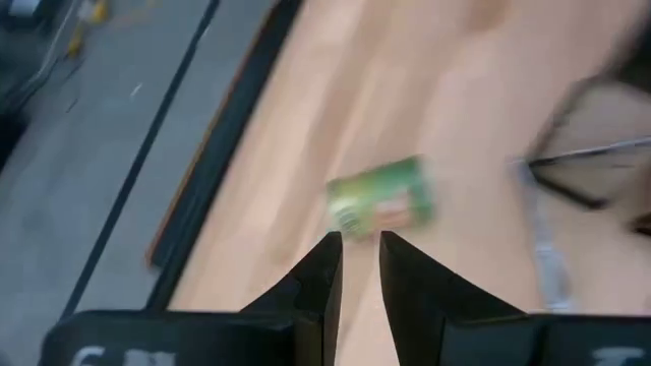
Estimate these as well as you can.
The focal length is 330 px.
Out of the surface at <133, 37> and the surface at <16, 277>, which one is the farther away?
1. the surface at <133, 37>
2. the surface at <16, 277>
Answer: 1.
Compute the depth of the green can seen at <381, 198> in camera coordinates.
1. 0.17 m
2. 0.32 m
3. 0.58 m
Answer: 2.
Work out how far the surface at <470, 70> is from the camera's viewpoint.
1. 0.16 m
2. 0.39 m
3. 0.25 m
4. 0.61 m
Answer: 2.
